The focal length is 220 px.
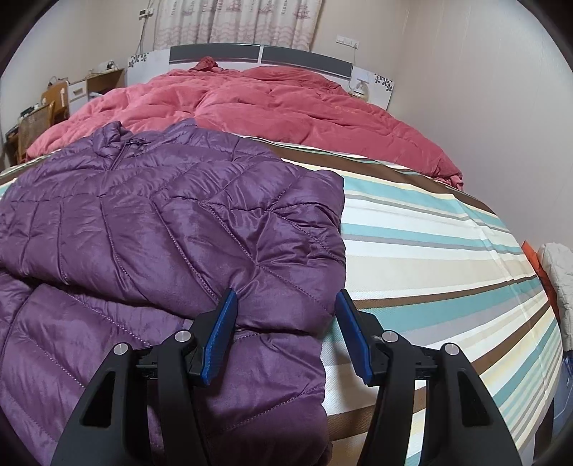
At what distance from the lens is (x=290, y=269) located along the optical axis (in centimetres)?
13.1

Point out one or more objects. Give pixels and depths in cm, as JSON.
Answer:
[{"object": "pink duvet", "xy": [269, 104], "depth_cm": 57.9}, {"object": "striped bed", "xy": [429, 251], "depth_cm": 22.5}]

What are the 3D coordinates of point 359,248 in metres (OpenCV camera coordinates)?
(0.068, 0.008, 0.204)

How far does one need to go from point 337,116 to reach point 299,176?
63.0cm

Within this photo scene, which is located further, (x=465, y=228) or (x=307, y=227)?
(x=465, y=228)

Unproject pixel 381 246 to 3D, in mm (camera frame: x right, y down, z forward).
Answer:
(96, 5, 213)

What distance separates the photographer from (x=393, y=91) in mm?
1821

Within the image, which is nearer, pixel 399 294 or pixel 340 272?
pixel 340 272

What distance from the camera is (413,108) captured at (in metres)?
1.563

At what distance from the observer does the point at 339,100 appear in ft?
2.747

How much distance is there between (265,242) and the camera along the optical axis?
143 millimetres

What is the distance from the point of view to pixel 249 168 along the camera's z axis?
0.663 feet

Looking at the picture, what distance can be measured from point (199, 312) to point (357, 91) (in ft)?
8.033

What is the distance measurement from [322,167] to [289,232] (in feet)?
0.629

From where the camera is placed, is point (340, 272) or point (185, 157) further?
point (185, 157)

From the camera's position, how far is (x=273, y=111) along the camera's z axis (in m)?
0.536

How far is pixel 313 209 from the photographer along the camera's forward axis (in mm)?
163

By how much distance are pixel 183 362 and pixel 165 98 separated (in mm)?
779
